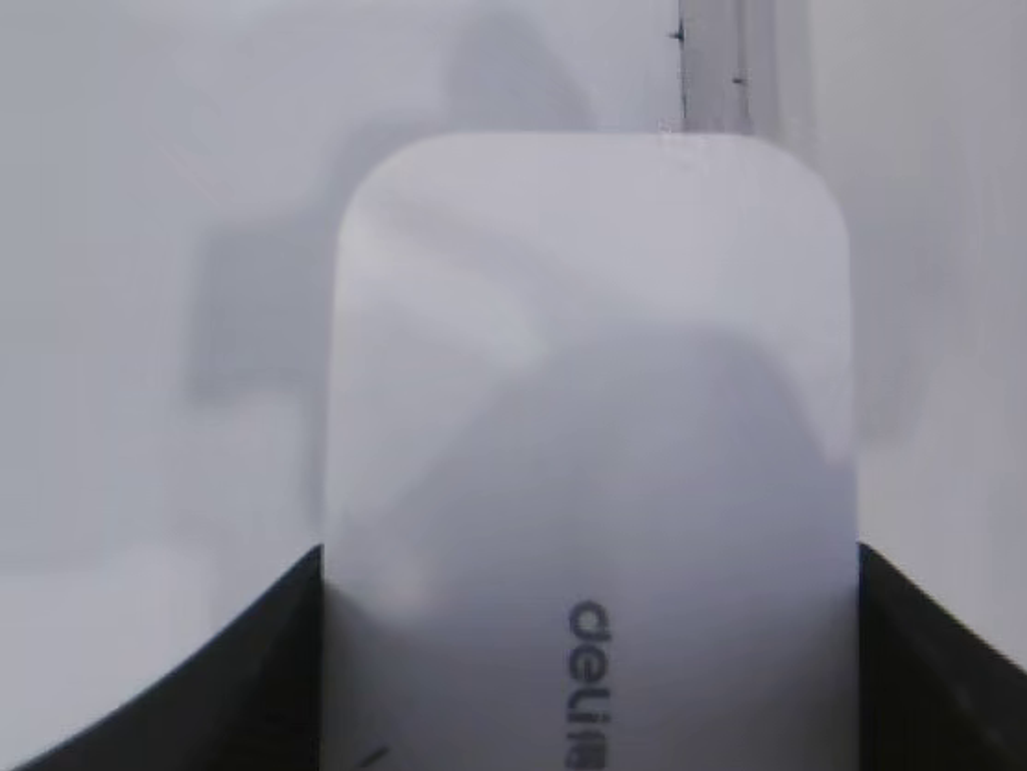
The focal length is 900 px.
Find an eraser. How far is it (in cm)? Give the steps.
Pixel: (590, 369)
Opposite edges: (325, 509), (854, 509)
Size in pixels = 854 - 325 = 529 px
Real size: about 6.1 cm
Depth = focal length * real size / size in pixels = 900 * 6.1 / 529 = 10.4 cm
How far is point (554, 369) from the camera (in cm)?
10.3
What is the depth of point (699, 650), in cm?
10.1
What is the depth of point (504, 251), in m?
0.104
